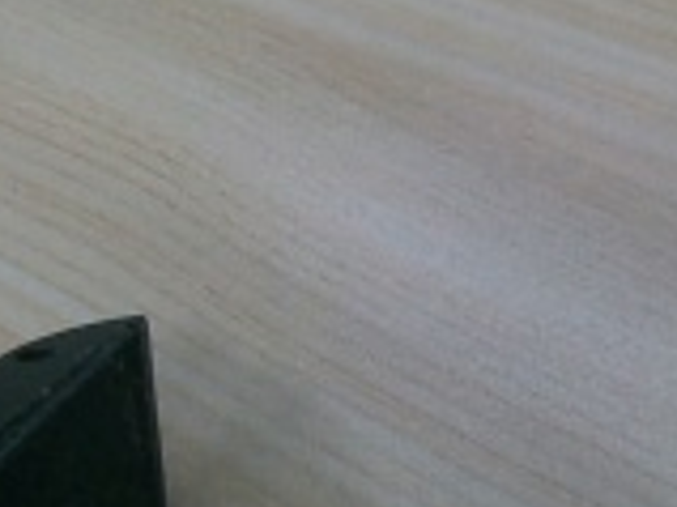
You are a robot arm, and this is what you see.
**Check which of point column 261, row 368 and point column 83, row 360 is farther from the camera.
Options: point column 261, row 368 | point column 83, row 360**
point column 261, row 368

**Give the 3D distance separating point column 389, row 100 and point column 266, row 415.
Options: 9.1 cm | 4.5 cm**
4.5 cm

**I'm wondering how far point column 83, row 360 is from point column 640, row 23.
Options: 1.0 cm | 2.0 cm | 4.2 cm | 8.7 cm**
8.7 cm

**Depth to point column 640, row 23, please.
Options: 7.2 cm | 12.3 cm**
12.3 cm

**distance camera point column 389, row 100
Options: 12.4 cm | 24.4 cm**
12.4 cm

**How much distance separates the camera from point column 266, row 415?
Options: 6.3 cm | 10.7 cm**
10.7 cm

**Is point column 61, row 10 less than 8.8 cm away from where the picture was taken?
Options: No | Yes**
No

